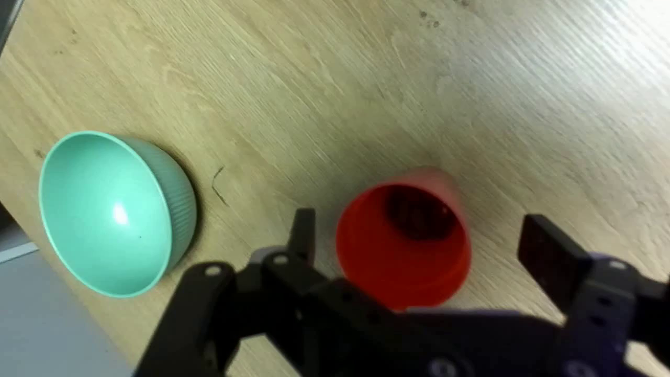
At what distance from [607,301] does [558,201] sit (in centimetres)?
19.5

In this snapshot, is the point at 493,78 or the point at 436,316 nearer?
the point at 436,316

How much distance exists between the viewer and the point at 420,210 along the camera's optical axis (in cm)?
29.5

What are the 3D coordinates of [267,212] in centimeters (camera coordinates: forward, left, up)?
(34.6, 6.3, -2.0)

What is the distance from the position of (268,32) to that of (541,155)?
0.226 metres

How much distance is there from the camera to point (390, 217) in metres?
0.304

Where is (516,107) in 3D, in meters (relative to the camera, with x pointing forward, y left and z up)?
(0.261, -0.121, 0.056)

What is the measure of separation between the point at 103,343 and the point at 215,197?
10.31 inches

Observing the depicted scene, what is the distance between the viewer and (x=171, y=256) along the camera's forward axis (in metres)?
0.318

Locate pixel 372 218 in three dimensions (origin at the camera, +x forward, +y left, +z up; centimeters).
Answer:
(28.1, -2.6, -2.0)

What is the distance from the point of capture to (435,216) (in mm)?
293

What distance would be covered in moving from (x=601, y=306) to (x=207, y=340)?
90 millimetres

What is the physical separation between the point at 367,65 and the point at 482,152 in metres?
0.106

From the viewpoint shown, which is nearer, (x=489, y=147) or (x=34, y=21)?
(x=489, y=147)

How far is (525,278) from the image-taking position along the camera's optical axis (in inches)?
11.09

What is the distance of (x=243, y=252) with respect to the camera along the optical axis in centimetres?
36.4

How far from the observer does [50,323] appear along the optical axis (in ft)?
1.539

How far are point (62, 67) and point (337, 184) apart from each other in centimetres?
31.6

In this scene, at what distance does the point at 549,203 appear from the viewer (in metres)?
0.266

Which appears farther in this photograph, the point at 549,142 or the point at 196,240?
the point at 196,240

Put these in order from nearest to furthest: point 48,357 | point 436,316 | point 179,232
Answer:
point 436,316 → point 179,232 → point 48,357

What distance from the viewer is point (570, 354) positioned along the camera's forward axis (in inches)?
2.82

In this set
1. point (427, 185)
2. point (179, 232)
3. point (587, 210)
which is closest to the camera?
point (427, 185)
